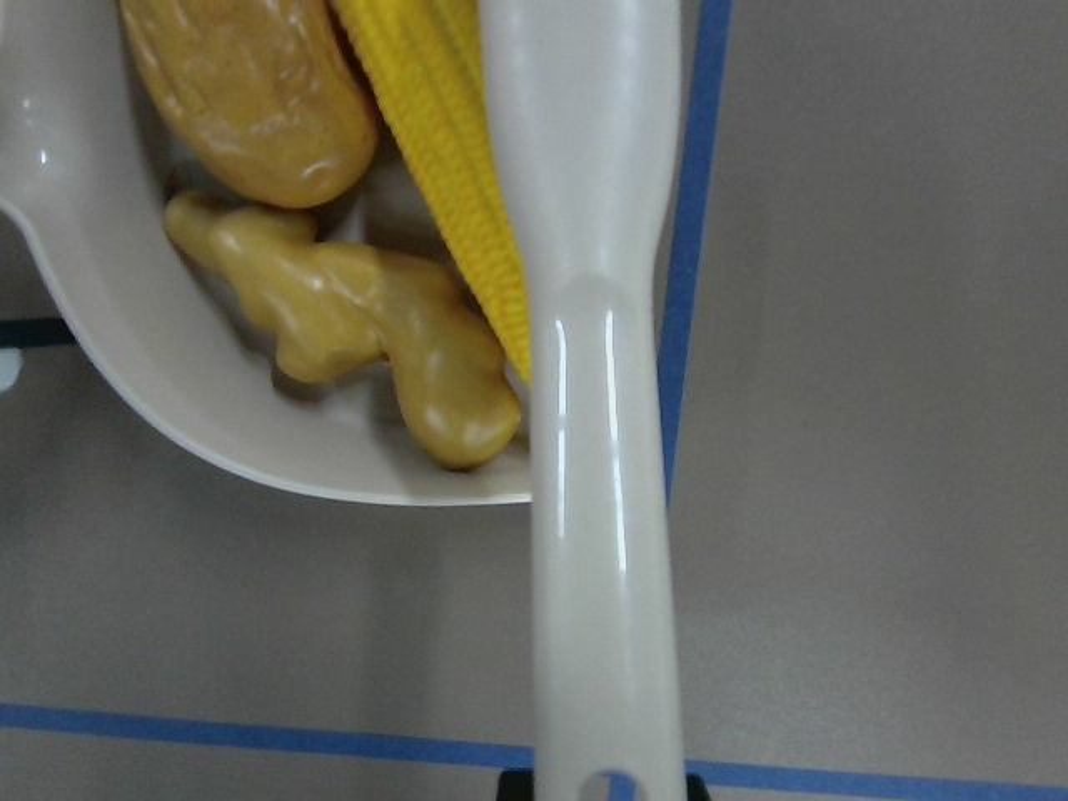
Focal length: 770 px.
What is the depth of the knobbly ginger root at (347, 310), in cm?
25.1
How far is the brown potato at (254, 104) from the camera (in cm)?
22.1
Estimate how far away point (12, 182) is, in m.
0.210
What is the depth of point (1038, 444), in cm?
27.7
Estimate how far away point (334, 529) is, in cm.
28.9
